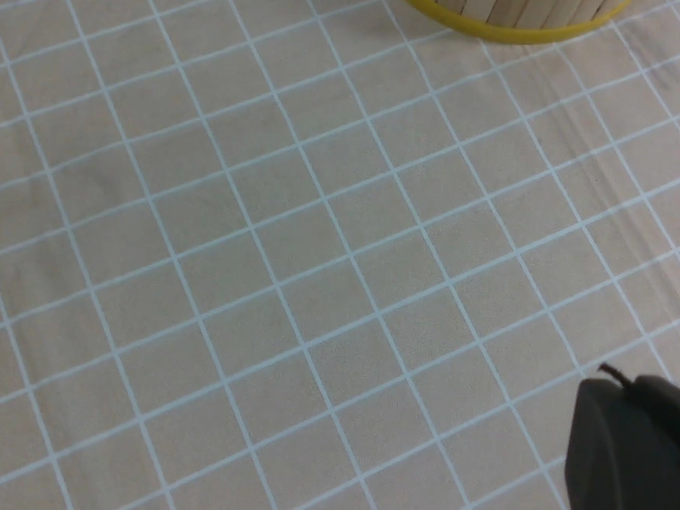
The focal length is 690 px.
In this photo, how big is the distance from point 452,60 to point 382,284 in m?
0.17

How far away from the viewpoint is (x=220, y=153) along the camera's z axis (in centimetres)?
43.4

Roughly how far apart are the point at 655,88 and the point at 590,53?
0.05 meters

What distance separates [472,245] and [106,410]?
9.21 inches

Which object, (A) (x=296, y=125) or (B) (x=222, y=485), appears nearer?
(B) (x=222, y=485)

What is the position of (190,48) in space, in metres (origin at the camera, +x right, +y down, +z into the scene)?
(-0.097, -0.135, 0.455)

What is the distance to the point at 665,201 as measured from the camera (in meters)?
0.46

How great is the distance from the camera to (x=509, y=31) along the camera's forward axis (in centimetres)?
46.5

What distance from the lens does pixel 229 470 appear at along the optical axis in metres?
0.38

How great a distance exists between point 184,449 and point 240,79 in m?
0.23

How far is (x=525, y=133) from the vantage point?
1.517 feet

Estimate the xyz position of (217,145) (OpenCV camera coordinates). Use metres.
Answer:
(-0.076, -0.069, 0.436)

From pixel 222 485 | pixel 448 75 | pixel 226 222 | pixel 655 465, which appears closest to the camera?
pixel 655 465

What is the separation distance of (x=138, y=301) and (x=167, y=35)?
179 mm

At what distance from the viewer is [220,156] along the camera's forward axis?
1.422 feet

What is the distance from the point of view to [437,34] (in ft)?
1.57

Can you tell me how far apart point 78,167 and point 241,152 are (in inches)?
3.82

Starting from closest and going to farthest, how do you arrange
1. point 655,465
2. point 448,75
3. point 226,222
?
point 655,465, point 226,222, point 448,75

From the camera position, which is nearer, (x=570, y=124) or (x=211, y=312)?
(x=211, y=312)

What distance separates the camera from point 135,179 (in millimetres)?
423

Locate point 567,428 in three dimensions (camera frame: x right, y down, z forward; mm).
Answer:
(133, 101, 404)

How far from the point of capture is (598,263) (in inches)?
17.28
